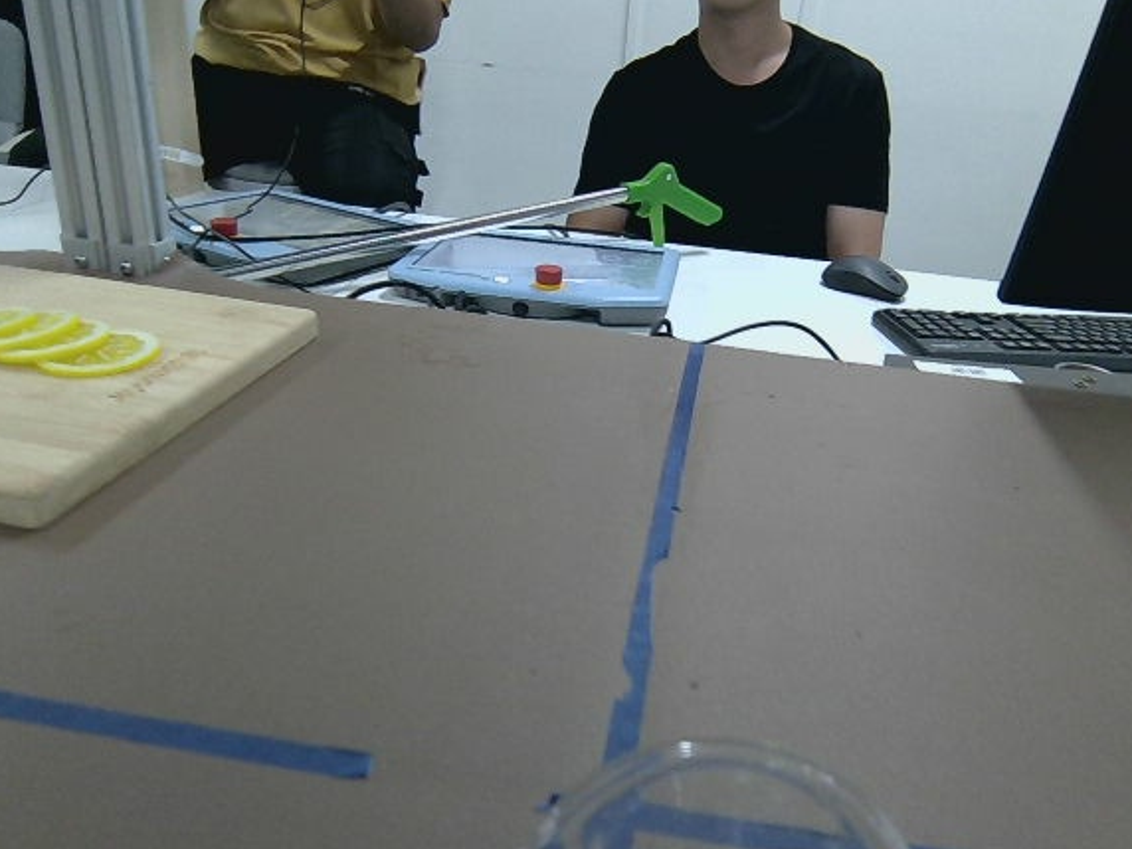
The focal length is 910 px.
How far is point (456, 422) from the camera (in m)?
0.48
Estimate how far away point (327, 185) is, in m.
1.44
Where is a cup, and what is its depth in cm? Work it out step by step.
Location: (713, 826)
Endpoints: (541, 827), (893, 827)
Apparent span = 893 - 541 = 352 px
True span ≈ 10.1 cm
Depth = focal length · true span / apparent span = 910 · 10.1 / 352 = 26.1 cm
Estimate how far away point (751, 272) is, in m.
1.19
